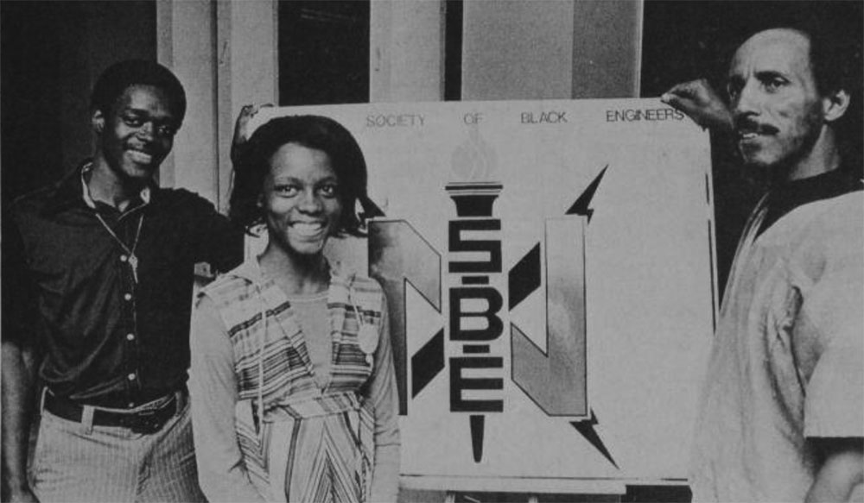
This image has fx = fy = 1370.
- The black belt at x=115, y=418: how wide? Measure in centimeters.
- About 3.0 centimeters across.
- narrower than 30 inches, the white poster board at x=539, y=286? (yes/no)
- No.
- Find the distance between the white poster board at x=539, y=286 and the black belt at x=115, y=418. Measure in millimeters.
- Straight line: 985 millimeters.
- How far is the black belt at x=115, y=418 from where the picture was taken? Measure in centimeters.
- Around 299.8 centimeters.
